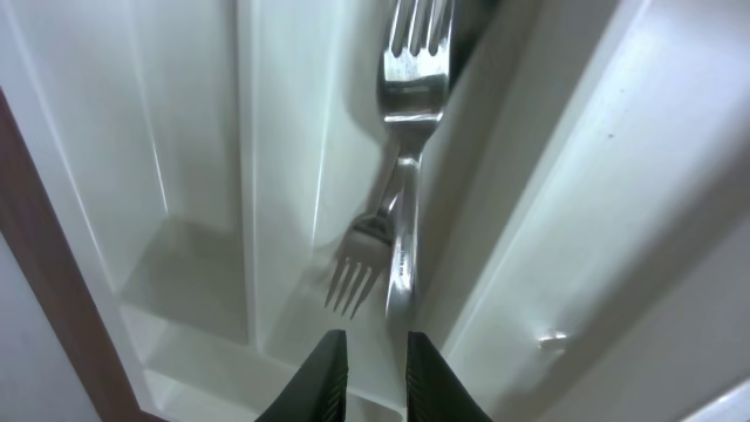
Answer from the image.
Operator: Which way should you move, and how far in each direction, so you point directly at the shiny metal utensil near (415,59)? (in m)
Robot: Needs 0.017 m right and 0.063 m up to point at the shiny metal utensil near (415,59).
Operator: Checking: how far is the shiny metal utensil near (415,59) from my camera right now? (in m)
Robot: 0.156 m from the camera.
